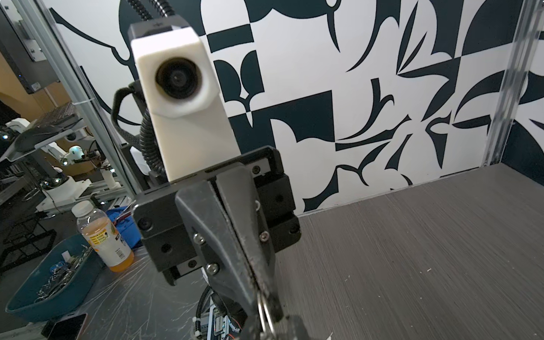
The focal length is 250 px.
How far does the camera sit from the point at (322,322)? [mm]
462 mm
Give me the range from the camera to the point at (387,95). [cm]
66.0 cm
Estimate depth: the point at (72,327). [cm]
55.4 cm
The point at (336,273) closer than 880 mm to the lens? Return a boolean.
true
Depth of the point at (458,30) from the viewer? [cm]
60.7 cm
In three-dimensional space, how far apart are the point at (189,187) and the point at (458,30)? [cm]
74.2 cm
